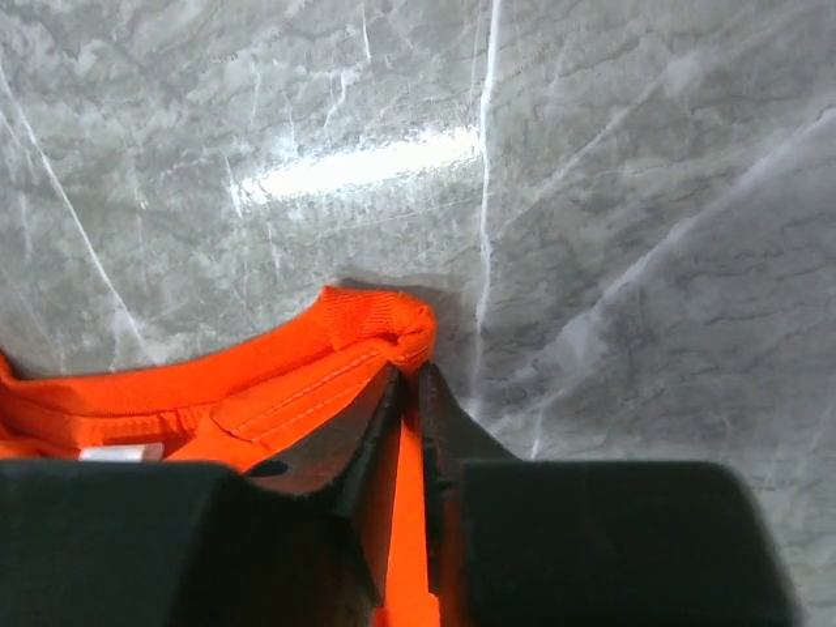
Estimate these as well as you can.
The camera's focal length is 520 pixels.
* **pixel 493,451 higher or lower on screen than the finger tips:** lower
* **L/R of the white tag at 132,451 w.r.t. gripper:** left
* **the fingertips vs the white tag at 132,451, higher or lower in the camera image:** higher
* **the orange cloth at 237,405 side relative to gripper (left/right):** left
